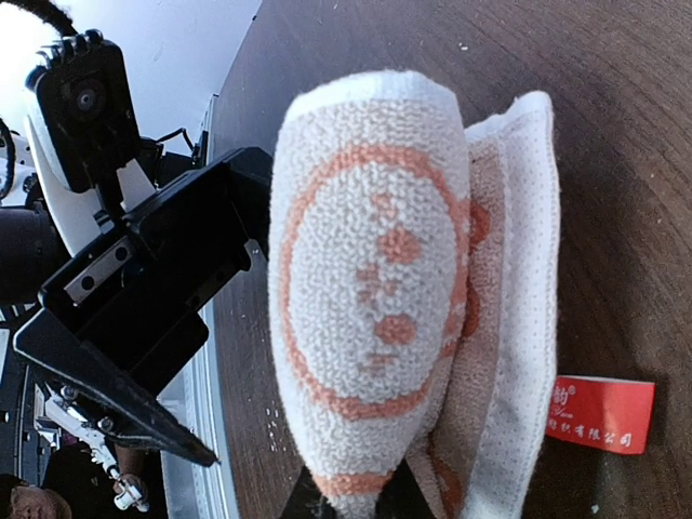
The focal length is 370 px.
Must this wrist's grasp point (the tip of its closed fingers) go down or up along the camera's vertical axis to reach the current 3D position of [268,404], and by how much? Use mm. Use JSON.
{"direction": "down", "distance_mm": 34}

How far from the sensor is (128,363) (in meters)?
0.134

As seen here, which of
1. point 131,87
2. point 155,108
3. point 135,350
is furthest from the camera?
point 155,108

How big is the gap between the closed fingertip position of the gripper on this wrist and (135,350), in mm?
107

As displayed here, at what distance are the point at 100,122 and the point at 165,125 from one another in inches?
27.62

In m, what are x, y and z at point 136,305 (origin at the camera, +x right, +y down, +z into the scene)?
(-0.093, 0.021, 0.140)

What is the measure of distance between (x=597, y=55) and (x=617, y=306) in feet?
0.219

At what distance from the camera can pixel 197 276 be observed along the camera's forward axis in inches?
6.52

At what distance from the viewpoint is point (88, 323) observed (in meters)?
0.121

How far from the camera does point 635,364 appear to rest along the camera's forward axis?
0.061 meters

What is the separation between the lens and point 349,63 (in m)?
0.187

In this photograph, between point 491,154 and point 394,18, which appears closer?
point 491,154

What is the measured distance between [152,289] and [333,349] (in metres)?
0.117

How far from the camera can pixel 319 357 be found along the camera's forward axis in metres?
0.065

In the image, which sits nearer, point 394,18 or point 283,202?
point 283,202

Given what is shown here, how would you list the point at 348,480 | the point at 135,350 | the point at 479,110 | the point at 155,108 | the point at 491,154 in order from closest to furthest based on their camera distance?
the point at 348,480, the point at 491,154, the point at 479,110, the point at 135,350, the point at 155,108

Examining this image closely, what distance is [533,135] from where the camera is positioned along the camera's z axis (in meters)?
0.077

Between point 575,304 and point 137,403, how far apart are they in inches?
4.63

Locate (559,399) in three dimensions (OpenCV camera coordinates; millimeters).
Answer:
(50, 34, 73)

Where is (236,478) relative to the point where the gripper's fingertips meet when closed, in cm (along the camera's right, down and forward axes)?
(-9.1, 11.7, 14.8)

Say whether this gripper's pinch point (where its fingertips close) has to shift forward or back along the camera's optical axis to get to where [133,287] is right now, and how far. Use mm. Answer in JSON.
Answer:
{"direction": "forward", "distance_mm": 46}

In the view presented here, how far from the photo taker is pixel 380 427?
64mm

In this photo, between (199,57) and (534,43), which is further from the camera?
(199,57)

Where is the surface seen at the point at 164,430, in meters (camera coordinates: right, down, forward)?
(-0.052, 0.049, 0.086)

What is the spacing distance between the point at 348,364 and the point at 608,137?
3.18 inches

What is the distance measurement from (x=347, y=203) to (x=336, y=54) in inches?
7.06

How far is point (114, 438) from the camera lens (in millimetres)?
113
